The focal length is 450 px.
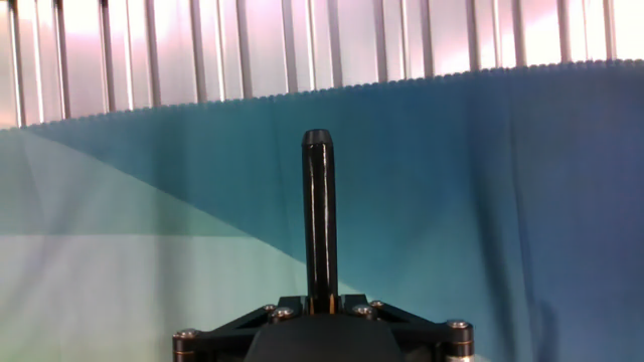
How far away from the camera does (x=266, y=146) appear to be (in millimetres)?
394

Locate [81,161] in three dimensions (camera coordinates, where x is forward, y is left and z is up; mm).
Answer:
(392, 210, 22)

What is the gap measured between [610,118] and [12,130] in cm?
51.4

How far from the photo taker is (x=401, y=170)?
395 millimetres

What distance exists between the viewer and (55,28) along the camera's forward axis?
39.3cm

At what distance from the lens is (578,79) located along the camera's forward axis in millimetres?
392

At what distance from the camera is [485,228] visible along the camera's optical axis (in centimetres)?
39.6

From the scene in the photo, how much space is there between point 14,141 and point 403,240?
0.346m

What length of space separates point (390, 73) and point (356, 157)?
78mm

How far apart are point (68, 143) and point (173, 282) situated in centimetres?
14.9

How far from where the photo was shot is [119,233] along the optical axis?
1.295 ft

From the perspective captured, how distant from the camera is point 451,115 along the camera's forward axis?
0.393m

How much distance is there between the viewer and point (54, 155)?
0.392 m

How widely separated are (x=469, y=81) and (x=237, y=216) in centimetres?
23.1

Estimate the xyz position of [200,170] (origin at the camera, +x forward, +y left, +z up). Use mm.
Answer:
(394, 108, 15)

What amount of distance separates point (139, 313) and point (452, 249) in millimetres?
278

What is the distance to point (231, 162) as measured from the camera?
0.394m

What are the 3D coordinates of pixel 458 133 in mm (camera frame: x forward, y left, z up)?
(394, -115, 47)
